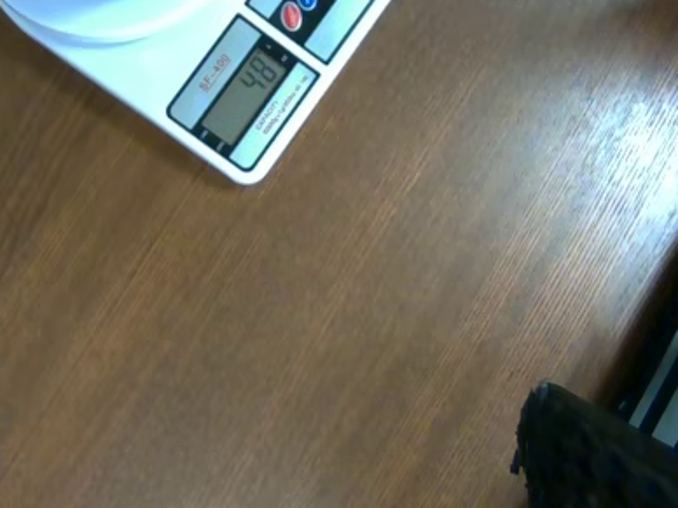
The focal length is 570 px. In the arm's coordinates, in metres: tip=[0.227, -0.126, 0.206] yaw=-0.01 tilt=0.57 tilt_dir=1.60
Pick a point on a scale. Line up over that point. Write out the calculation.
Scale: pixel (219, 44)
Spot straight below the gripper: (271, 316)
Offset right in the image ~ -0.029 m
Offset up in the image ~ 0.145 m
Image right, in the arm's axes = (cos(yaw), sin(yaw)) = (cos(-0.01), sin(-0.01)) = (1.000, -0.010)
Image up, in the arm's axes = (-sin(yaw), cos(yaw)) = (0.010, 1.000)
Move = offset right * image right + offset up * image up = -0.029 * (1.000, -0.010) + 0.145 * (0.010, 1.000) = (-0.028, 0.145) m
New position = tip + move = (0.227, -0.126) + (-0.028, 0.145) = (0.199, 0.019) m
Distance to move = sqrt((-0.028)**2 + 0.145**2) = 0.148 m
Lined up to begin with (within 0.02 m)? 0.148 >= 0.02, so no
